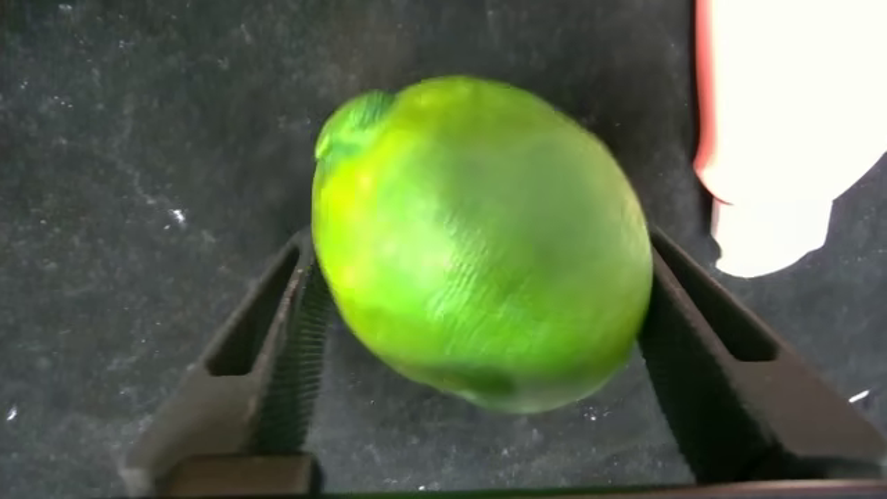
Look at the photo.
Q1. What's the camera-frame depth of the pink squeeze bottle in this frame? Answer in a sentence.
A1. It's about 10.4 centimeters away.

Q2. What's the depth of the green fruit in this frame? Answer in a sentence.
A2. It's about 6.9 centimeters away.

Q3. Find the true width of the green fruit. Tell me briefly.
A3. 6.2 centimeters

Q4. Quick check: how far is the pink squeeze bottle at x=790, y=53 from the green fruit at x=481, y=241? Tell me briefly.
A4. About 9.6 centimeters.

